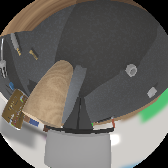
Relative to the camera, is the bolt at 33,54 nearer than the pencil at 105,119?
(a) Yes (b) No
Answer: (a) Yes
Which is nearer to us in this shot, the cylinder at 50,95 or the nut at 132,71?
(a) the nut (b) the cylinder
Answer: (b) the cylinder
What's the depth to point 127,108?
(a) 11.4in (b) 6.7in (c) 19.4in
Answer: (b) 6.7in
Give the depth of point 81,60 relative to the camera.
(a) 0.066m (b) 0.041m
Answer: (a) 0.066m
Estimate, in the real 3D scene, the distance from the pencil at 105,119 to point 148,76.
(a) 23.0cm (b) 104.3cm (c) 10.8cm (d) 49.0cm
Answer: (a) 23.0cm
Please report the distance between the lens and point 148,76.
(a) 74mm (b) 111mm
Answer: (a) 74mm
